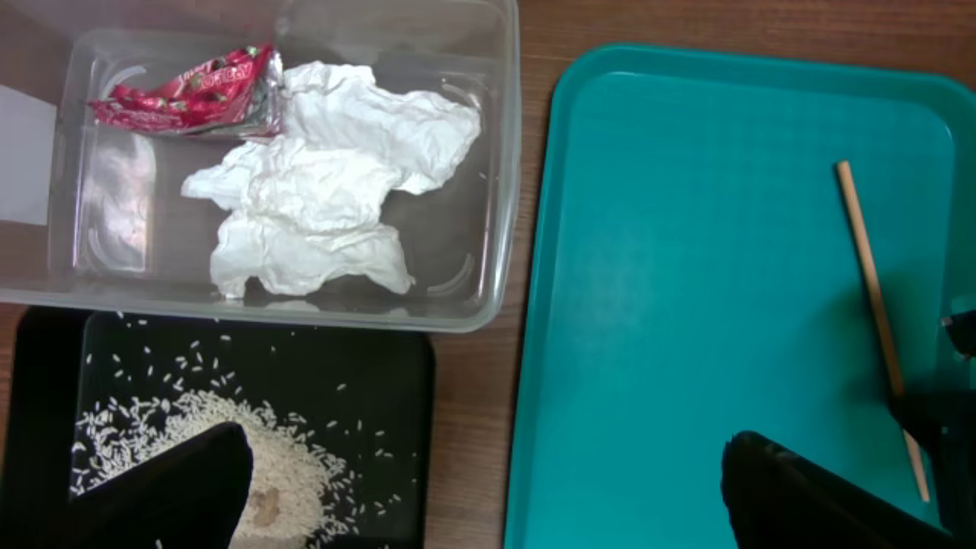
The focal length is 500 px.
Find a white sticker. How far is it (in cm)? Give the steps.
Pixel: (23, 153)
Opposite edges: (28, 95), (28, 223)
Size in the image = 223 - 95 = 128 px
True size: about 8.0 cm
Distance = focal length * true size / size in the image = 500 * 8.0 / 128 = 31.2 cm
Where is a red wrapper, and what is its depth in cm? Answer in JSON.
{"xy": [192, 89], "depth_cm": 32.0}
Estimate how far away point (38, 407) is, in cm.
33.2
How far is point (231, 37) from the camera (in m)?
0.338
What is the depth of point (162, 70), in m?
0.349
